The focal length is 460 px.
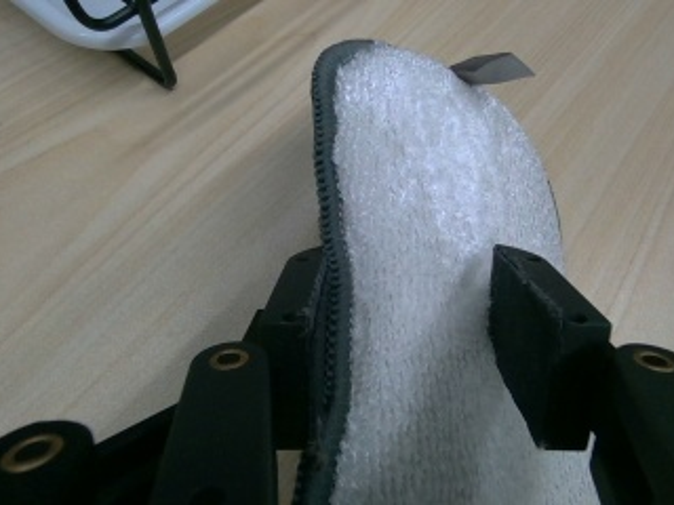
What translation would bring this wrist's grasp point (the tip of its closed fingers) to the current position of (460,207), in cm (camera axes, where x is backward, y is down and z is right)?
(-0.3, -1.9, 1.3)

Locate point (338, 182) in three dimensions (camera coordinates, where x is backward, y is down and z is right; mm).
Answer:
(-99, -15, 0)

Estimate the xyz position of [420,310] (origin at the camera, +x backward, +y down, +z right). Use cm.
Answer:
(-9.4, 1.2, 1.7)

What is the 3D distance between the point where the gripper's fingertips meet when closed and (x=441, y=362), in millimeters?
26

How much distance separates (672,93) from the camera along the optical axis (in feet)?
0.637

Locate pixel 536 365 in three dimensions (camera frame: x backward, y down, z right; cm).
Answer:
(-7.7, 2.0, 3.5)

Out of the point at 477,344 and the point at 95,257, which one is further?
the point at 95,257

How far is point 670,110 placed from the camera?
0.190 metres

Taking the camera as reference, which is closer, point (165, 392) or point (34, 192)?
point (165, 392)

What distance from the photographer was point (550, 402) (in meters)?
0.072

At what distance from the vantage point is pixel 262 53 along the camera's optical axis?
0.598ft

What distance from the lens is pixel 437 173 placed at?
11.7 centimetres

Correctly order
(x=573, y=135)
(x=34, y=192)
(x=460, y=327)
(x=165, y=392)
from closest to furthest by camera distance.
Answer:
(x=460, y=327) < (x=165, y=392) < (x=34, y=192) < (x=573, y=135)

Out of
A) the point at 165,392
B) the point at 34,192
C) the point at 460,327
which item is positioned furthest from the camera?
the point at 34,192

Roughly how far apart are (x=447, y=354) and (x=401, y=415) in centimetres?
1.6

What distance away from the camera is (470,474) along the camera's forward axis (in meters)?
0.085

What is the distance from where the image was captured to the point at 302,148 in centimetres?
16.5

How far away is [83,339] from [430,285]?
3.89 inches

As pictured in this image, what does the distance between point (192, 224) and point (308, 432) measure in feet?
0.307

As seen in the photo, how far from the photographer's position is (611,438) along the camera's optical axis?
0.062 meters

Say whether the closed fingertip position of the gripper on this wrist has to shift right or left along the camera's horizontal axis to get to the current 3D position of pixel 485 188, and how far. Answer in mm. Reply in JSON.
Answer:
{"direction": "right", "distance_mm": 24}

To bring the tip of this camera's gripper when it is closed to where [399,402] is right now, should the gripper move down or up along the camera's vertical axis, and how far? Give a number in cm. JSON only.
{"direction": "down", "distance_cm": 2.1}

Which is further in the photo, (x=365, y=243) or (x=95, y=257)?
(x=95, y=257)

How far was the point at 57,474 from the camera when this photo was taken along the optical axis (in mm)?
51

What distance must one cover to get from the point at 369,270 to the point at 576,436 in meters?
0.048

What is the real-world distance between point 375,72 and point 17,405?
0.421 ft
